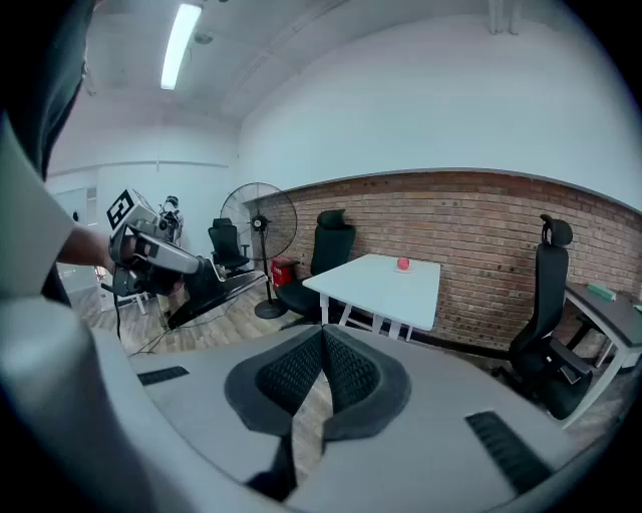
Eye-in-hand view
Input: So how far away from us is pixel (261, 164) in this picture? No need to be exact.
Output: 2.1 m from the camera.
Input: In terms of distance to the camera, which is greater: pixel (254, 129) or pixel (404, 180)?
Output: The more distant is pixel (254, 129).
Input: If I drew a straight line from pixel (254, 129) to pixel (293, 180), how long would it be? No need to be exact.
Output: Looks like 1.6 m.
Input: Say the depth of pixel (434, 343). No need to be exact.
Output: That's 1.1 m.
Input: Am I right that pixel (296, 238) is closer to the camera than pixel (293, 180), or not?
Output: No.
Input: Where along the depth axis is pixel (285, 162), counting from the camera? No need to be exact.
Output: 1.7 m or so.
Input: need distance pixel (434, 343) to pixel (285, 162)
No need to be exact.
Output: Around 2.5 m, point to point.
